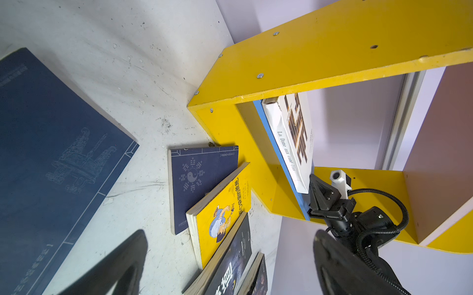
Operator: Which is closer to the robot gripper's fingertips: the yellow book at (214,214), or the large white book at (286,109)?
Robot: large white book
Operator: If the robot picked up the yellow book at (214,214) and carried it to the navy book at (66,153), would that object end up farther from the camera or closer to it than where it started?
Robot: closer
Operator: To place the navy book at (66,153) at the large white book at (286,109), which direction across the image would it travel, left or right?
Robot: right
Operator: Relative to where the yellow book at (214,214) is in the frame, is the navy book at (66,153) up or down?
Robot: up
